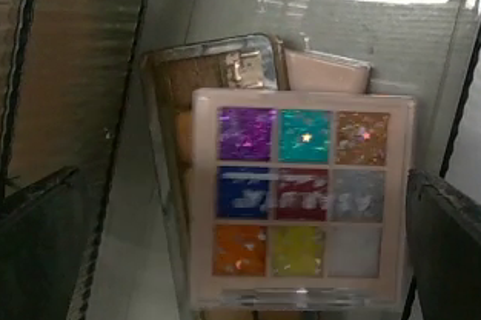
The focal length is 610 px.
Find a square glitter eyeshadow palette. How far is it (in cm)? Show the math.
Position in the image: (300, 171)
Endpoints: (298, 304), (304, 92)
Span in pixels = sqrt((304 - 298)^2 + (304 - 92)^2) = 212 px
True span: about 6.5 cm
Depth = focal length * true span / span in pixels = 610 * 6.5 / 212 = 18.7 cm
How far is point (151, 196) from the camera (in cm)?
25.8
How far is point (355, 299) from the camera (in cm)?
18.8
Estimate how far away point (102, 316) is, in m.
0.276
